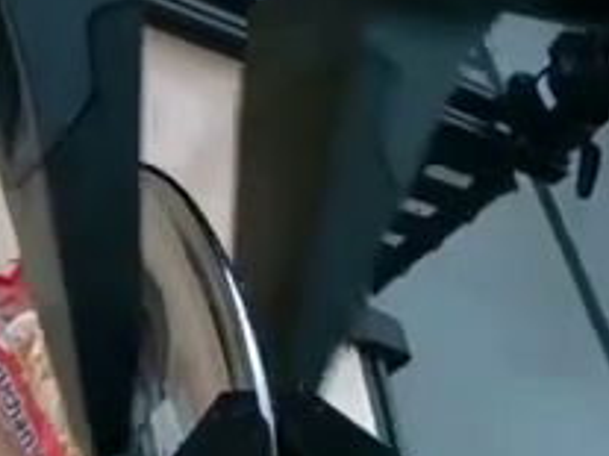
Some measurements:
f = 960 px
Depth ordering question: the spot at pixel 236,354 in front of the spot at pixel 354,363 relative to the camera? Return a boolean.
=> true
What's the spatial distance between the spot at pixel 236,354 and the spot at pixel 354,363? Report lengths in meters. Just the number.
=> 0.451
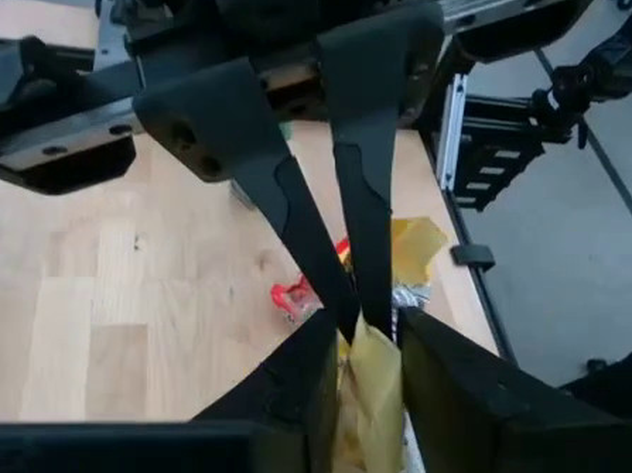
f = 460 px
Depth ordering question: the spot at pixel 137,359 in front of the spot at pixel 594,340 relative to the camera? Return a boolean.
=> true
What's the spatial distance between the spot at pixel 594,340 and the spot at pixel 84,95? Report lengths in meters. Just the number.
=> 1.940
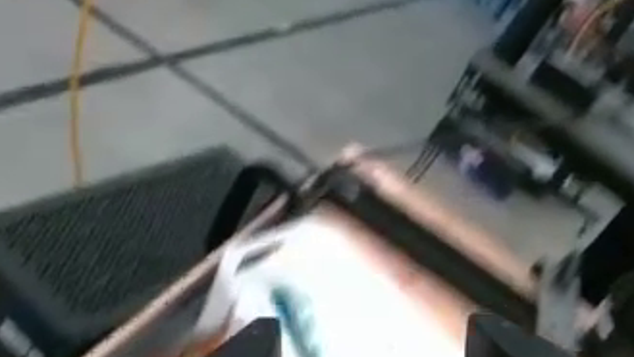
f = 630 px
Depth ordering question: the spot at pixel 220,66 in front of the spot at pixel 436,14 relative to the camera? Return a boolean.
=> true
What's the spatial distance between the spot at pixel 220,66 and the spot at pixel 220,80? Report lengths in meters. Just the number.
=> 0.143
